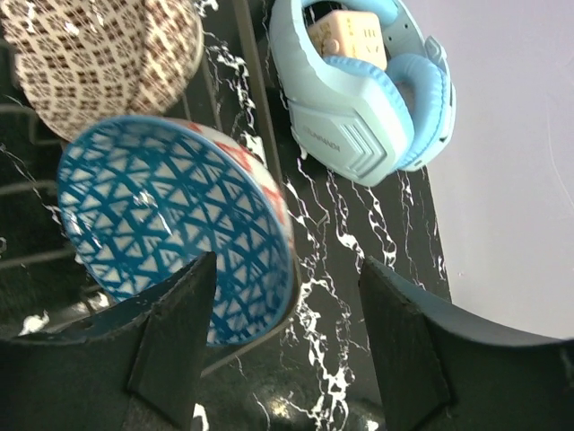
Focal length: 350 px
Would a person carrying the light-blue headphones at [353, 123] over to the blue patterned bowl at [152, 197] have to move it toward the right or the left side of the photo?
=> left
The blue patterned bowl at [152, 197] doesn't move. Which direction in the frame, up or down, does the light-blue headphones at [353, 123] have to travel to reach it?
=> down
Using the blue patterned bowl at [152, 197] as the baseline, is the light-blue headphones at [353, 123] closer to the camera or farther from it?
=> farther
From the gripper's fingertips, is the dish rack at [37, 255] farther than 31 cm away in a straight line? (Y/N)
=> N
